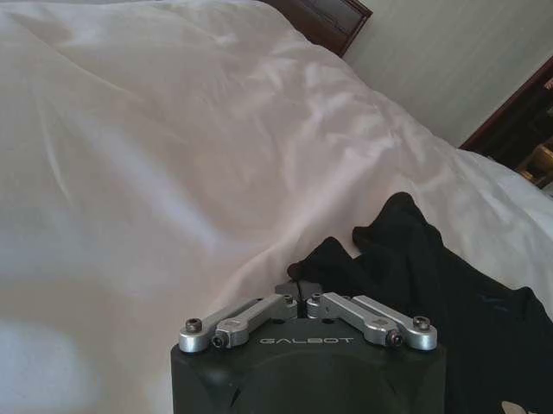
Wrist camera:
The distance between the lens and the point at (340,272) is 25.6 cm.
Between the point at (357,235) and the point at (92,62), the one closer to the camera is the point at (92,62).
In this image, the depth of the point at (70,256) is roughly 14.8 cm.
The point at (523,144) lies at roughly 319.7 cm from the camera.
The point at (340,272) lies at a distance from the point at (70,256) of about 17.6 cm.
